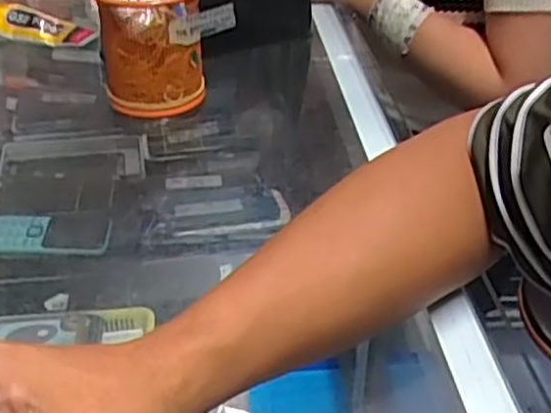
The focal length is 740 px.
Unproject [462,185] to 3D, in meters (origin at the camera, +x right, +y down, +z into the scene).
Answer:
(0.098, -0.011, 0.391)

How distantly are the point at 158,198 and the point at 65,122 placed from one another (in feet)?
0.638

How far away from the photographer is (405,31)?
713mm

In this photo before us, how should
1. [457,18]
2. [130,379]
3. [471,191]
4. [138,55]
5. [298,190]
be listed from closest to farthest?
1. [130,379]
2. [471,191]
3. [138,55]
4. [457,18]
5. [298,190]

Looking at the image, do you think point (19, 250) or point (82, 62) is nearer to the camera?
point (19, 250)

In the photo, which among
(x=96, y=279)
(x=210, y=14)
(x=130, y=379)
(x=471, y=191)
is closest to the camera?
(x=130, y=379)

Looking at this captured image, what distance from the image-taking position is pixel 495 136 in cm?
38.6

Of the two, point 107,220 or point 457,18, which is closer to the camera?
point 457,18

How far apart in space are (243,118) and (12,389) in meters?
0.530

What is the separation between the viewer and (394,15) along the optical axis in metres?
0.714

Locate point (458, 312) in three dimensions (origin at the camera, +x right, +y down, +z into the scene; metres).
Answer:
(0.102, 0.059, 0.413)

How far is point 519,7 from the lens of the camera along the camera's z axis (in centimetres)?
63.5

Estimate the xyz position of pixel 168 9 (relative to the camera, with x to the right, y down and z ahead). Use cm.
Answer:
(-7.7, -14.2, 52.7)

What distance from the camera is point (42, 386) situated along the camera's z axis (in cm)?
27.6

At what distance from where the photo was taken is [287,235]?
37.7 centimetres

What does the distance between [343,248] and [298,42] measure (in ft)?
1.289

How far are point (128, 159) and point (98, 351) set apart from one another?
618mm

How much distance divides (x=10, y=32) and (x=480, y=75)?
1.547 feet

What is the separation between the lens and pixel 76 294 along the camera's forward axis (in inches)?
31.60

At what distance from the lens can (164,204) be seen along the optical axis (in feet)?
2.805

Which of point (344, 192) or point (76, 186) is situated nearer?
point (344, 192)

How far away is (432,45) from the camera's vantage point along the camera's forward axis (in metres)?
0.727

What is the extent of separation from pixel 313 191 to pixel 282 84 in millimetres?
244
